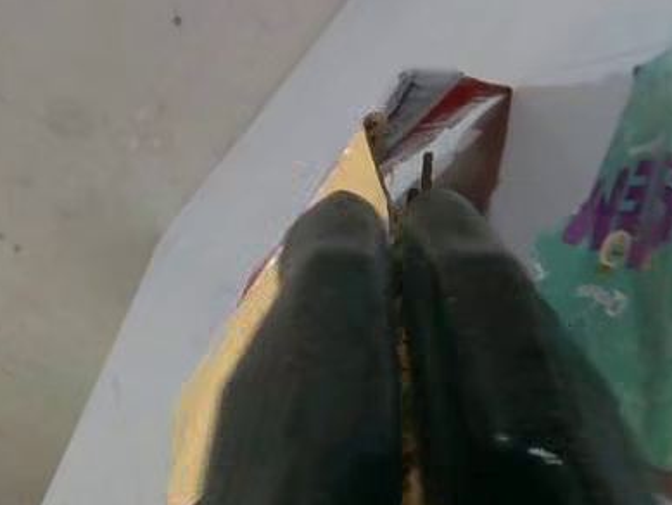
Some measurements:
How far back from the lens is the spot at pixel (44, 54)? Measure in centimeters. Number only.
70.0
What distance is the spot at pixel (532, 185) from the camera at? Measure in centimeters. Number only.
20.2
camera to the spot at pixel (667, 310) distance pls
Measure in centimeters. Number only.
12.3
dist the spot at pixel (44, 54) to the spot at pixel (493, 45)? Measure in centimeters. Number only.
56.5
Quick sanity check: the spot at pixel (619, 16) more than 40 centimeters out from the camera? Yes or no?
no
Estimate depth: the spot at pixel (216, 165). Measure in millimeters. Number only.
767
